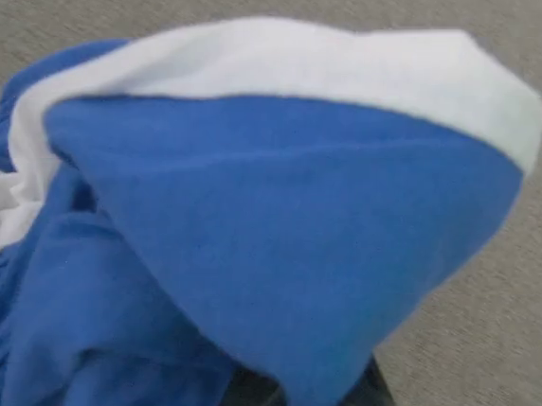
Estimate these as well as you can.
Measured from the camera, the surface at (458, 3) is 256 millimeters away.
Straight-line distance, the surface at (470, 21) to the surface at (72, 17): 194 millimeters.
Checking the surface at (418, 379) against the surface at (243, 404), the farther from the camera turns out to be the surface at (418, 379).
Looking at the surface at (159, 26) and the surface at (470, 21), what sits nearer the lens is the surface at (159, 26).
